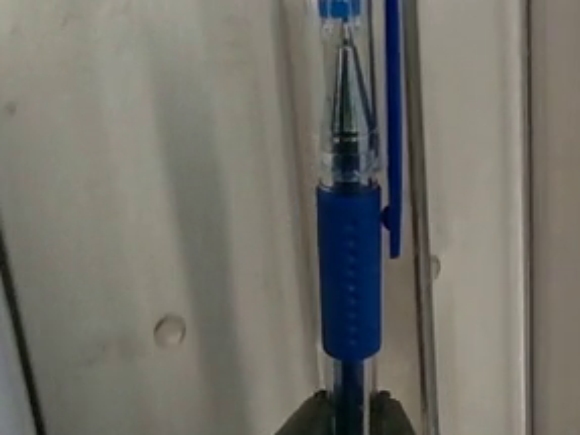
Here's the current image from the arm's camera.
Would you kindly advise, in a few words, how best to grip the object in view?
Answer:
Gently, around its barrel
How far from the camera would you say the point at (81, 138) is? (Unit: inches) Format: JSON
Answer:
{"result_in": 7.5}
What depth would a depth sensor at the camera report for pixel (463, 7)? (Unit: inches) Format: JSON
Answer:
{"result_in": 8.9}
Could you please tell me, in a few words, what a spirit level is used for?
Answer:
Checking surfaces are level
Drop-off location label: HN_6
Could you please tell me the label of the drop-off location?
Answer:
The drop-off location is labelled HN_6.
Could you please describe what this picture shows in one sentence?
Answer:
A blue and clear pen is held upright by dark gripper tips at the bottom edge, in front of a pale, ridged surface.
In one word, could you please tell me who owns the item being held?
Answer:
Unknown
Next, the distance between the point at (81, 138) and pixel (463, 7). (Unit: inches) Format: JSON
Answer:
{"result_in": 4.3}
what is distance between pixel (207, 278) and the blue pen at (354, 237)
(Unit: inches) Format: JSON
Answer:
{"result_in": 3.4}
